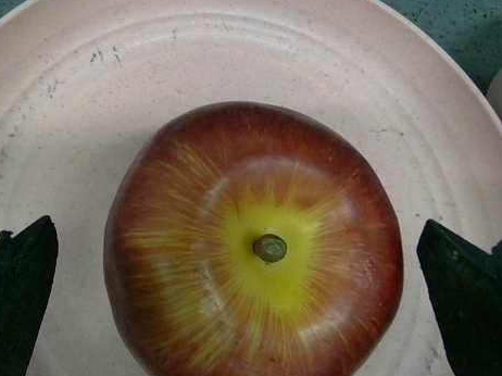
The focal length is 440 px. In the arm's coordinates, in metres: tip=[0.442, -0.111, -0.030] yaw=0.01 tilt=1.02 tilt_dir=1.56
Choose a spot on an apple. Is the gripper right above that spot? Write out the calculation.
Apple: pixel (253, 254)
Where the gripper would land: (237, 233)
Offset right in the picture ≈ 0.002 m
Offset up in the picture ≈ -0.007 m
Picture right, in the arm's axes = (cos(yaw), sin(yaw)) = (cos(0.01), sin(0.01)) = (1.000, 0.010)
Picture up, in the arm's axes = (-sin(yaw), cos(yaw)) = (-0.010, 1.000)
Move = offset right × picture right + offset up × picture up = 0.002 × (1.000, 0.010) + (-0.007) × (-0.010, 1.000) = (0.002, -0.007) m
Goal = tip + move = (0.442, -0.111) + (0.002, -0.007) = (0.444, -0.118) m
Distance to move = √(0.002² + (-0.007)²) = 0.007 m
Lined up (within 0.02 m)? 0.007 < 0.02, so yes
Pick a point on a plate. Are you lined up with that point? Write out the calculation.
Plate: pixel (32, 129)
Where the gripper would land: (237, 233)
Offset right in the picture ≈ -0.070 m
Offset up in the picture ≈ 0.054 m
Picture right, in the arm's axes = (cos(yaw), sin(yaw)) = (cos(0.01), sin(0.01)) = (1.000, 0.010)
Picture up, in the arm's axes = (-sin(yaw), cos(yaw)) = (-0.010, 1.000)
Move = offset right × picture right + offset up × picture up = -0.070 × (1.000, 0.010) + 0.054 × (-0.010, 1.000) = (-0.071, 0.053) m
Goal = tip + move = (0.442, -0.111) + (-0.071, 0.053) = (0.371, -0.058) m
Distance to move = √((-0.071)² + 0.053²) = 0.089 m
Lined up (within 0.02 m)? 0.089 ≥ 0.02, so no
